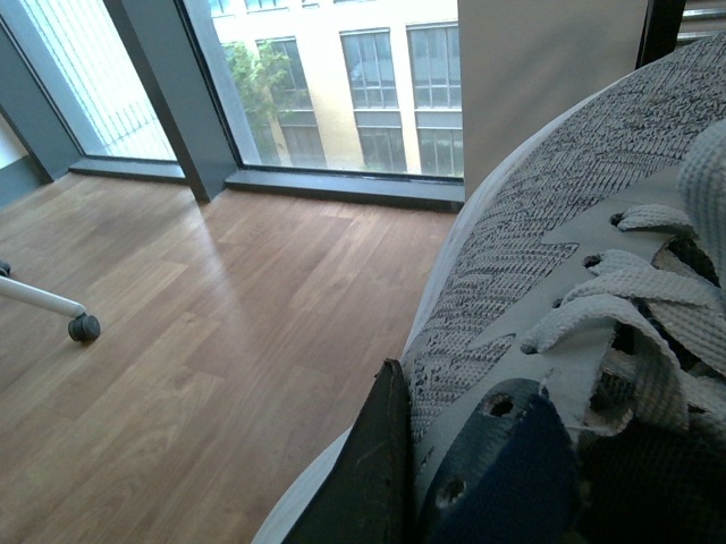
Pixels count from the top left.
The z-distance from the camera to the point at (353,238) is 45 inches.
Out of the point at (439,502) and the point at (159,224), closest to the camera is the point at (439,502).
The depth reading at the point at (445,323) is 4 inches.
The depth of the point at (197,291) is 43 inches.
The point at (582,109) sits 5 inches from the camera.
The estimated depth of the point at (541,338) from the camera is 3 inches.
